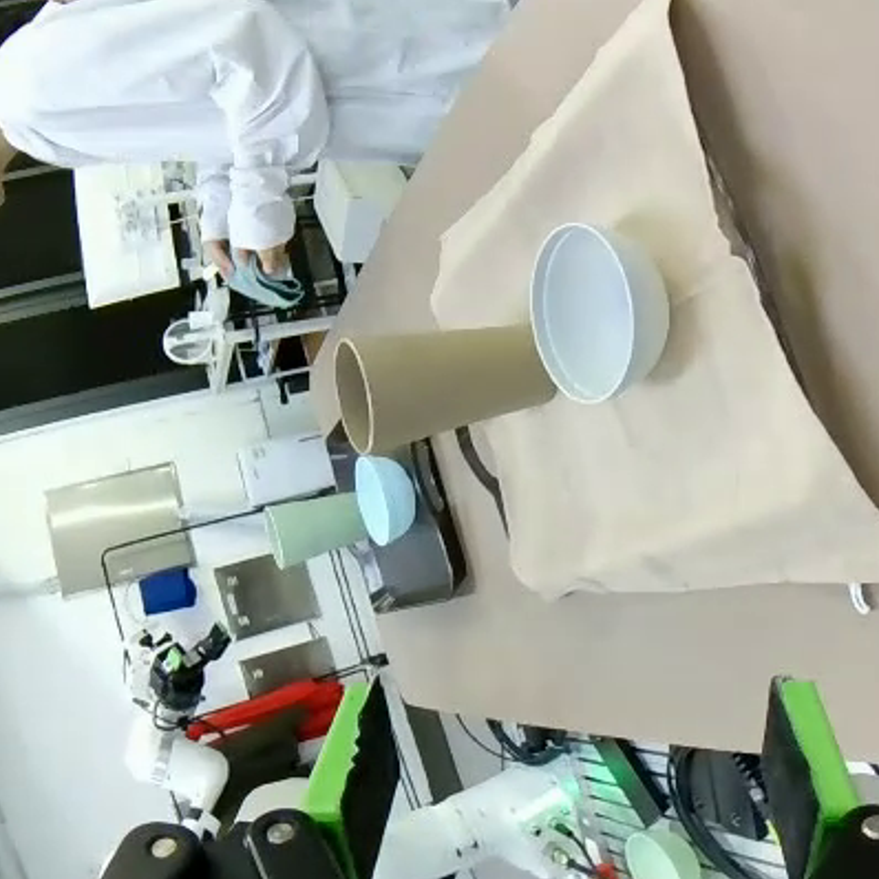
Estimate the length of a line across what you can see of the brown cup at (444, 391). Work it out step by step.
Actual size ≈ 7.3 cm
Edges: (429, 331), (454, 428)
Size in the image = sqrt((454 - 429)^2 + (428 - 331)^2) = 100 px
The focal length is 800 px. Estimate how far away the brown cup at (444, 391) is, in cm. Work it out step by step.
Depth = focal length * actual size / size in the image = 800 * 7.3 / 100 = 58.4 cm
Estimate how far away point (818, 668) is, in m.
0.467
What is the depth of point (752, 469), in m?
0.454
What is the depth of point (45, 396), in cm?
401.3
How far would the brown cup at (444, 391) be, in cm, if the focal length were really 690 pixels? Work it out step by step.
Depth = focal length * actual size / size in the image = 690 * 7.3 / 100 = 50.4 cm
